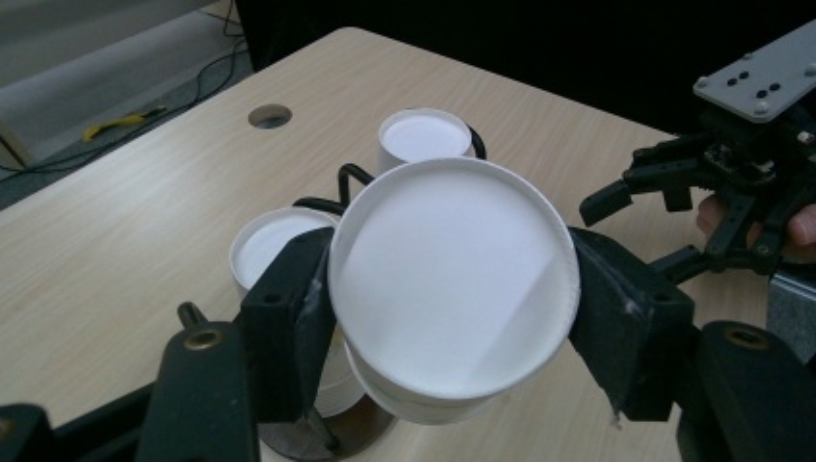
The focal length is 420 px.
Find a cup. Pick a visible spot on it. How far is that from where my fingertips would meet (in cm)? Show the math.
Where the fingertips would meet: pixel (444, 258), depth ≈ 11.4 cm
Cup: pixel (424, 133), depth ≈ 24.6 cm
Forward = object depth - fingertip depth = 24.6 - 11.4 = 13.2 cm
Right of the fingertips ≈ 0.0 cm
Down from the fingertips ≈ -6.5 cm
Total distance = √(forward² + right² + down²) = √(13.2² + 0.0² + (-6.5)²) = 14.7 cm
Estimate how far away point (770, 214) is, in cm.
24.4
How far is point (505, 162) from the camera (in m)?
0.446
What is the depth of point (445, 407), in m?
0.087
